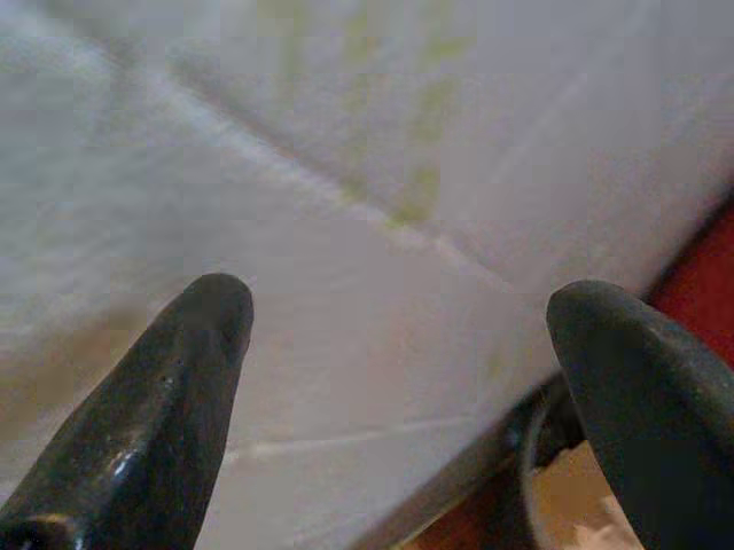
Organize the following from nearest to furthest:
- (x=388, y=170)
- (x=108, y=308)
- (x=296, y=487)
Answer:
(x=108, y=308), (x=388, y=170), (x=296, y=487)

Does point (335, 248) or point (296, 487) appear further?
point (296, 487)

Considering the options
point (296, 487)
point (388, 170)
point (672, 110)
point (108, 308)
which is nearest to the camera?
point (108, 308)

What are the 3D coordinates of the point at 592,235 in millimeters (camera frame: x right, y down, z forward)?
(134, -23, 270)

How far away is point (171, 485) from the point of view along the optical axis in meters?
0.062

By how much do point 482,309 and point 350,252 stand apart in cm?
11.8

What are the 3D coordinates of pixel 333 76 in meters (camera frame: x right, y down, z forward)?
(-0.008, -0.047, 0.108)

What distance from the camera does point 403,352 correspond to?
223mm

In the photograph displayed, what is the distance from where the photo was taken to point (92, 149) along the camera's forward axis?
0.088m

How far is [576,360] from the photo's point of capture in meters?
0.091

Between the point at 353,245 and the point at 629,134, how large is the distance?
0.150 meters

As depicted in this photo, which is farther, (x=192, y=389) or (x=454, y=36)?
(x=454, y=36)

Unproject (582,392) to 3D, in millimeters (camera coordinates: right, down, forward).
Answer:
(42, 23, 89)

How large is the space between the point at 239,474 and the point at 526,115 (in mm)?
188

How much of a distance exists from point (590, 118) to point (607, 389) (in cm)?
14.1

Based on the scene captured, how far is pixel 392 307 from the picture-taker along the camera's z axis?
192 millimetres

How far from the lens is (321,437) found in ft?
0.751

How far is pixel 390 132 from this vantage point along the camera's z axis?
0.425 ft

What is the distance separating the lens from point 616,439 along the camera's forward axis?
0.258 ft

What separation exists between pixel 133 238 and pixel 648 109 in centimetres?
21.8

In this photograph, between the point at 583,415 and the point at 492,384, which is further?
the point at 492,384

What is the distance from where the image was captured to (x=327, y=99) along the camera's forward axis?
0.111 meters

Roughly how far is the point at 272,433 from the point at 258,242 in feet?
0.345
